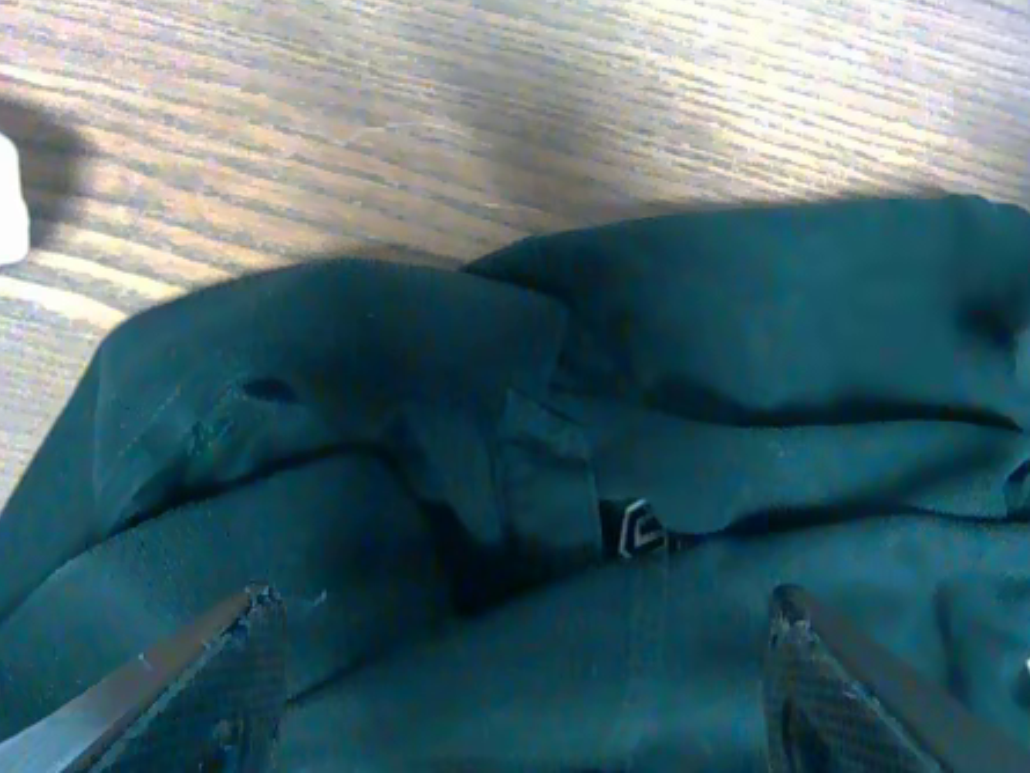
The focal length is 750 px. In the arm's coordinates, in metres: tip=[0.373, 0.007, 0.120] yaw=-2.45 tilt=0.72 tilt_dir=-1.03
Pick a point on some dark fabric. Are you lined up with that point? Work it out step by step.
Dark fabric: at (741, 380)
Spot straight below the gripper: (459, 587)
Offset right in the image ~ 0.083 m
Offset up in the image ~ 0.059 m
Image right, in the arm's axes = (cos(yaw), sin(yaw)) = (cos(-2.45), sin(-2.45)) = (-0.770, -0.638)
Image up, in the arm's axes = (-sin(yaw), cos(yaw)) = (0.638, -0.770)
Move = offset right * image right + offset up * image up = 0.083 * (-0.770, -0.638) + 0.059 * (0.638, -0.770) = (-0.026, -0.098) m
New position = tip + move = (0.373, 0.007) + (-0.026, -0.098) = (0.347, -0.091) m
Distance to move = sqrt((-0.026)**2 + (-0.098)**2) = 0.101 m
Lined up (within 0.02 m)? 0.101 >= 0.02, so no
